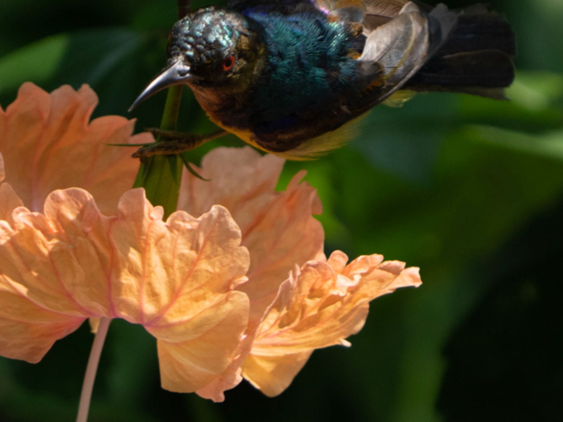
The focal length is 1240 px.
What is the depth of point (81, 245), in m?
0.287
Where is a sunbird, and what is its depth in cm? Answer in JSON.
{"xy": [319, 53], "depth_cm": 36.1}
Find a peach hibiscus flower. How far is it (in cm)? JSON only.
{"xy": [122, 251], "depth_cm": 28.5}
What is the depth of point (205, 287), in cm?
28.7
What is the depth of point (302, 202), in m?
0.322
